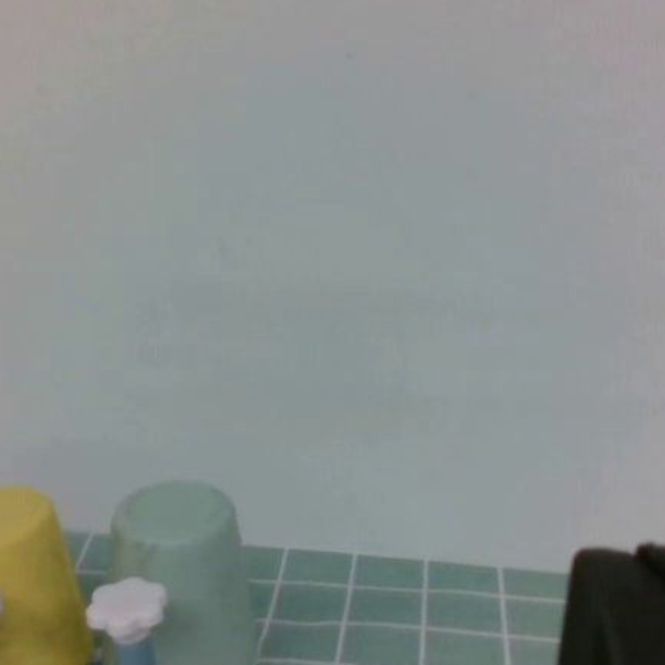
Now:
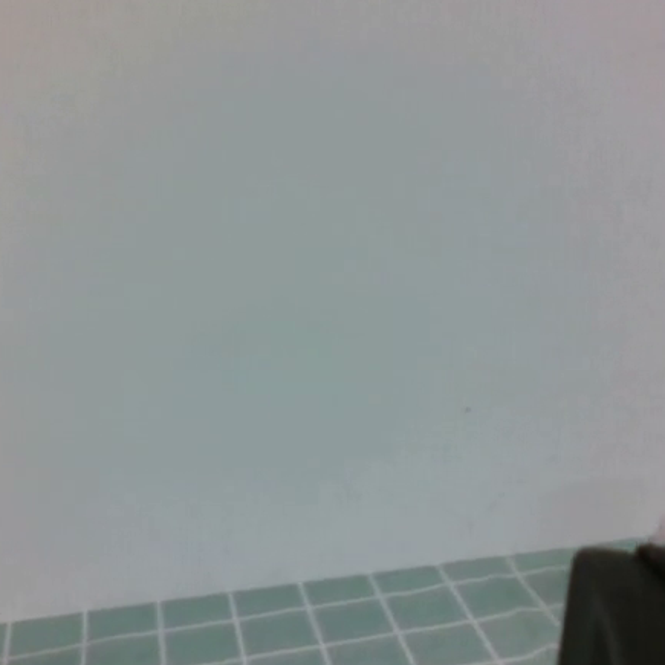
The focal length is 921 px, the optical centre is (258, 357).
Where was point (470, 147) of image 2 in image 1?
out of view
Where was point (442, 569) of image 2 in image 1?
out of view
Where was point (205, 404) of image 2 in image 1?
[582, 377]
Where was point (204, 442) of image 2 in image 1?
[574, 416]
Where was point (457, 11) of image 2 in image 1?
out of view
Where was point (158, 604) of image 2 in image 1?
[499, 570]
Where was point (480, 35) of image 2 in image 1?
out of view
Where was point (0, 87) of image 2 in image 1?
[428, 40]
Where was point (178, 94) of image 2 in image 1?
[610, 50]
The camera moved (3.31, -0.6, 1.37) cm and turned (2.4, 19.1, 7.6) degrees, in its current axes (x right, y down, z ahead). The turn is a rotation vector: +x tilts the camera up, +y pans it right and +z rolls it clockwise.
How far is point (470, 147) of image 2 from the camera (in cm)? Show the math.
Match in image 1: out of view, so can't triangulate
Estimated depth: about 49.0 cm
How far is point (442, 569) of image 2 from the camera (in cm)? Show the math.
Match in image 1: out of view, so can't triangulate
Estimated depth: about 58.1 cm
